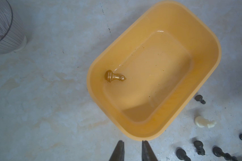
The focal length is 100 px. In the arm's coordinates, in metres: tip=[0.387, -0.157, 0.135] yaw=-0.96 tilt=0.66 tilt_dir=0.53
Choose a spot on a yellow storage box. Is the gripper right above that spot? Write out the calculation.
Yellow storage box: pixel (204, 44)
Spot straight below the gripper: (126, 128)
Offset right in the image ≈ 0.160 m
Offset up in the image ≈ 0.153 m
Image right, in the arm's axes = (cos(yaw), sin(yaw)) = (cos(-0.96), sin(-0.96)) = (0.574, -0.819)
Image up, in the arm's axes = (-sin(yaw), cos(yaw)) = (0.819, 0.574)
Move = offset right × image right + offset up × image up = 0.160 × (0.574, -0.819) + 0.153 × (0.819, 0.574) = (0.217, -0.043) m
Goal = tip + move = (0.387, -0.157) + (0.217, -0.043) = (0.604, -0.200) m
Length of the move = √(0.217² + (-0.043)²) = 0.221 m
Lined up (within 0.02 m)? 0.221 ≥ 0.02, so no
